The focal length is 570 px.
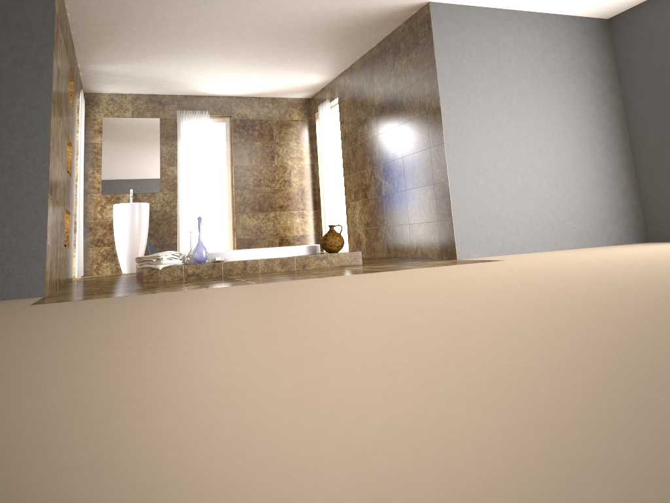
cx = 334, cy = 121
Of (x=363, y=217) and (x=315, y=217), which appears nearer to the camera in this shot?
(x=363, y=217)

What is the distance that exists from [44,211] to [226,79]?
13.0ft

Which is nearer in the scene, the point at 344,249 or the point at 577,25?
the point at 577,25

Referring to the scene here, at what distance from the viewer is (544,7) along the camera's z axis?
19.6 feet

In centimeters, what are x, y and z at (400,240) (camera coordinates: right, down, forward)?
(71, 129, 614)

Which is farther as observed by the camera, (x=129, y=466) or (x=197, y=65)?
(x=197, y=65)

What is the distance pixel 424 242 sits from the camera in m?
5.67

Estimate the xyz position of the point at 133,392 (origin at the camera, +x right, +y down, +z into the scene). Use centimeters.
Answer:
(-38, 51, 106)

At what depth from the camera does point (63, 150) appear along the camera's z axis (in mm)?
5088

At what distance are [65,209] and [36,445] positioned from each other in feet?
17.2

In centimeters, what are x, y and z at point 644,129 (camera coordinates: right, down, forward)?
(328, 9, 599)

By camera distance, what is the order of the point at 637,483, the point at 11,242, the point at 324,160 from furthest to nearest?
the point at 324,160 > the point at 11,242 > the point at 637,483

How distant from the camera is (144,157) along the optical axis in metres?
8.01

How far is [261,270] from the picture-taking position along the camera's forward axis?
5.09 metres

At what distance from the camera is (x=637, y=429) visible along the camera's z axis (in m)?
0.70

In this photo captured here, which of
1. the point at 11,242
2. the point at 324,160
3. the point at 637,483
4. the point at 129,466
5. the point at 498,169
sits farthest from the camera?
the point at 324,160

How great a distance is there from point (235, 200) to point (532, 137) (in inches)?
176

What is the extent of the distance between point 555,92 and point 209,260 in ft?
12.7

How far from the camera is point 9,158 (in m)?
4.03

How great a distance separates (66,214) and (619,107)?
6.05 meters

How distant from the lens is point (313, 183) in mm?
8823

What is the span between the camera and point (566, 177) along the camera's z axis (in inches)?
227

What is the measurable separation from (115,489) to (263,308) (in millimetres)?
1696
